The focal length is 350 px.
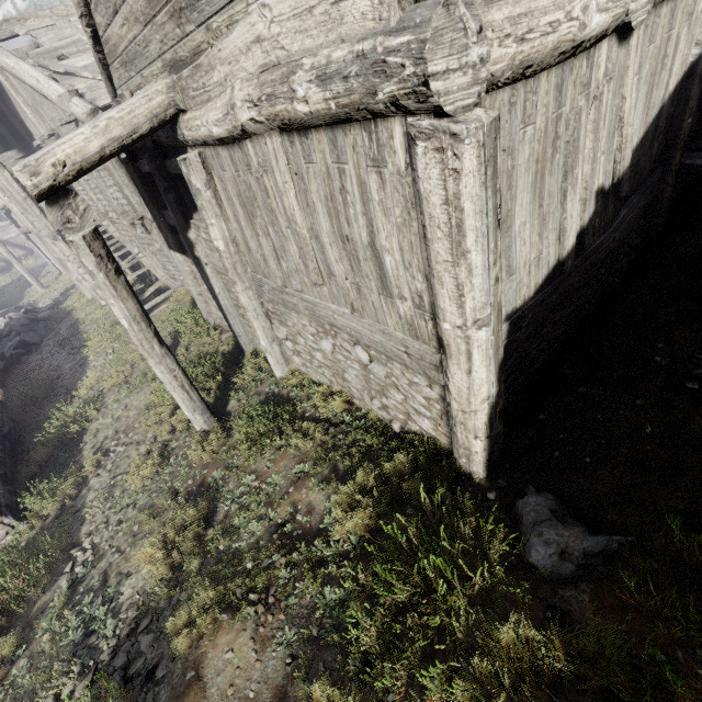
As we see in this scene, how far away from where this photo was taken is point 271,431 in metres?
6.22

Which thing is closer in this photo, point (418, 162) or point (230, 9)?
point (418, 162)

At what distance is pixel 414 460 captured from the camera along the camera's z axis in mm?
4707

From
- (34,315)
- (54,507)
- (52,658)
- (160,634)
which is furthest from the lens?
(34,315)

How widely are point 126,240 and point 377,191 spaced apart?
16.5m

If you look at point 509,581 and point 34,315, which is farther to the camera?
point 34,315

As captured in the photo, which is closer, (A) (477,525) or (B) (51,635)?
(A) (477,525)

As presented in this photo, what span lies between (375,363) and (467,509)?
200cm

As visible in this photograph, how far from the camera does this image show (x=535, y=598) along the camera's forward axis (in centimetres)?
282

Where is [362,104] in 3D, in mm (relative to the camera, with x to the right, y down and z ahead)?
(81, -1740, 2480)

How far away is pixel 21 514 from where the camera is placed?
24.4 feet

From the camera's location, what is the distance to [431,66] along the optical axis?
6.57 feet

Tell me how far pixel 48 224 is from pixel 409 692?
1851cm

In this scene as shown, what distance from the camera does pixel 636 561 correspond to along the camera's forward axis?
263cm

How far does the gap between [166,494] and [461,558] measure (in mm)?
5604

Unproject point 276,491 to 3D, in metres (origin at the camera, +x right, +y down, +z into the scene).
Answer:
(-1.12, 2.13, 5.30)

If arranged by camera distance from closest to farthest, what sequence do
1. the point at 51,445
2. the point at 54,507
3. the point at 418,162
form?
the point at 418,162 < the point at 54,507 < the point at 51,445

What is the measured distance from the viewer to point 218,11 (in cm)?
335

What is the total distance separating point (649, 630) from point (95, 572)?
730cm

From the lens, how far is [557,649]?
2330 mm

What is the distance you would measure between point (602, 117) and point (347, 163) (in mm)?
2739

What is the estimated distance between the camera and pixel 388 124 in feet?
8.25

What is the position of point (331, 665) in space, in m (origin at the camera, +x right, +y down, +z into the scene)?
(-0.17, 2.79, 3.12)
